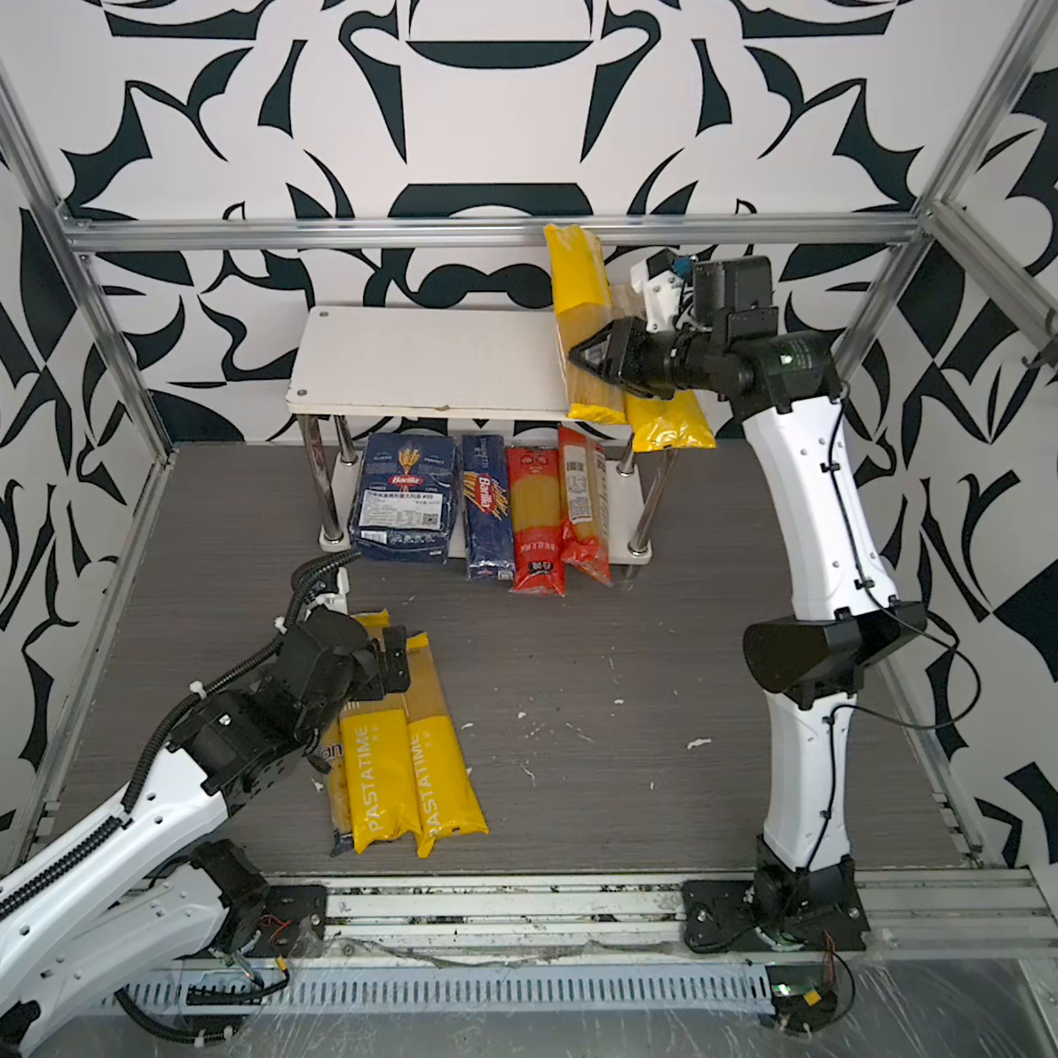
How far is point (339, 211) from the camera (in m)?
0.949
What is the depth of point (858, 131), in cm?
86.7
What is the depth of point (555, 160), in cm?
89.2
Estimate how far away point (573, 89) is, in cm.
82.4
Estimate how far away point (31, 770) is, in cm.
90.1
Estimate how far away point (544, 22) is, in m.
0.774
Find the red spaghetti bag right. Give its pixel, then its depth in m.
(536, 516), 1.016 m
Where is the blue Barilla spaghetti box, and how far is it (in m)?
(485, 465), 1.066 m
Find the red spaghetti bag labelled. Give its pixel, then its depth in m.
(582, 469), 1.052 m
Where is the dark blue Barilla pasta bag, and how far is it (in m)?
(403, 483), 0.997 m
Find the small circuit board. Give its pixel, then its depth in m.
(802, 996), 0.710 m
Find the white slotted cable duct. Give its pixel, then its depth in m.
(280, 989), 0.709 m
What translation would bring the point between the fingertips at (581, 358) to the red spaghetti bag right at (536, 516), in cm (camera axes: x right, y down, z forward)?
-2.4, 18.6, 23.0
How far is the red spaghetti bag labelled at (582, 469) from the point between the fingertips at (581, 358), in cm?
29.4
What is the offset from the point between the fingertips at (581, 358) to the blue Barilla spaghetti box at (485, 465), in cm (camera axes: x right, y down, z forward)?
-10.0, 10.6, 27.9
